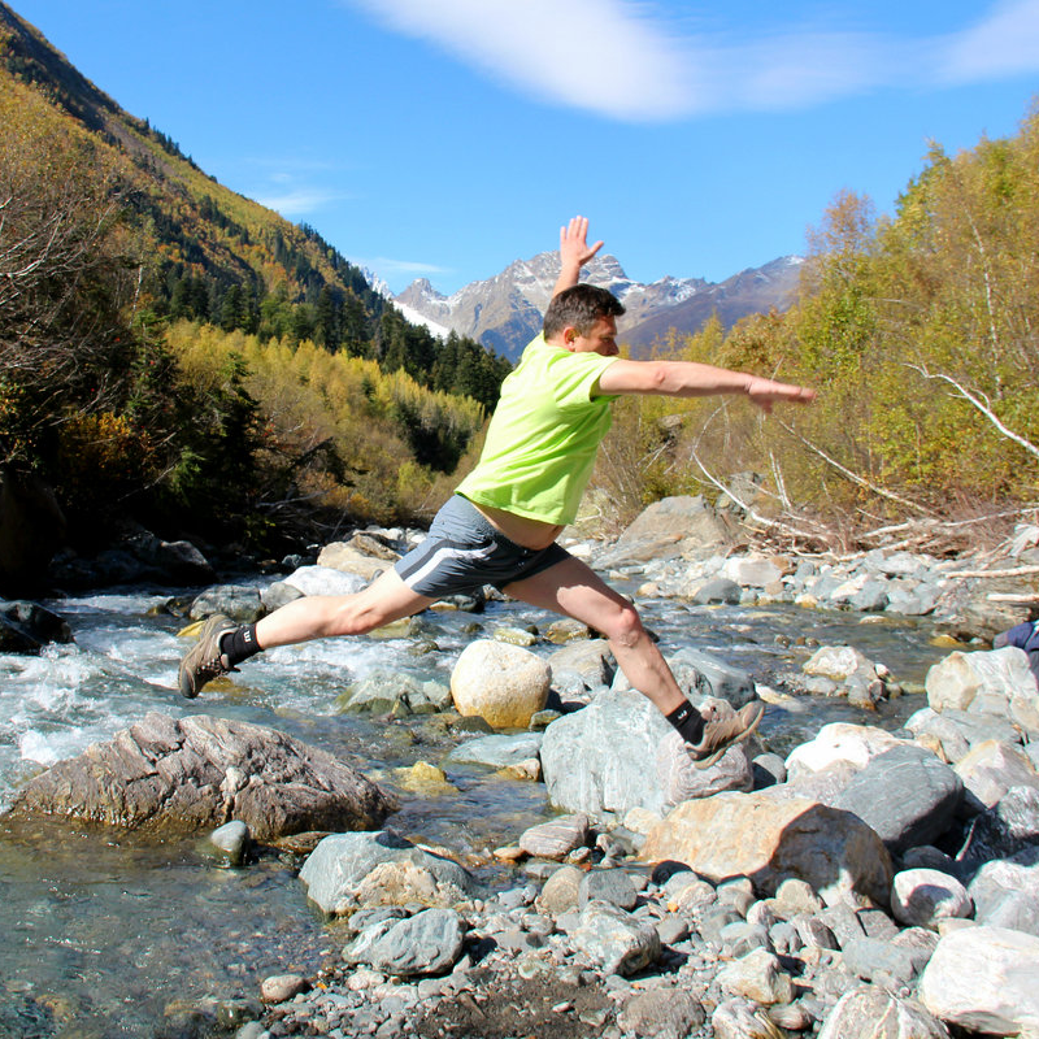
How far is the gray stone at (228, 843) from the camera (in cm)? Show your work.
Opposite edges: (233, 820), (233, 866)
Real size ≈ 25.5 cm
Size in the image = 866 − 820 = 46 px
Focal length ≈ 950 px
Depth = focal length × real size / size in the image = 950 × 25.5 / 46 = 526.6 cm
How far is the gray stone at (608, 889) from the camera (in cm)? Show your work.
Opposite edges: (578, 889), (638, 889)
Real size ≈ 28.0 cm
Size in the image = 638 − 578 = 60 px
Depth = focal length × real size / size in the image = 950 × 28.0 / 60 = 443.3 cm
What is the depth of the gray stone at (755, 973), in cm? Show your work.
Opposite edges: (717, 977), (790, 977)
Real size ≈ 27.8 cm
Size in the image = 790 − 717 = 73 px
Depth = focal length × real size / size in the image = 950 × 27.8 / 73 = 361.8 cm
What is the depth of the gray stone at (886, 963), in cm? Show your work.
Opposite edges: (842, 951), (922, 970)
Real size ≈ 32.7 cm
Size in the image = √((922 − 842)² + (970 − 951)²) = 82 px
Depth = focal length × real size / size in the image = 950 × 32.7 / 82 = 378.8 cm
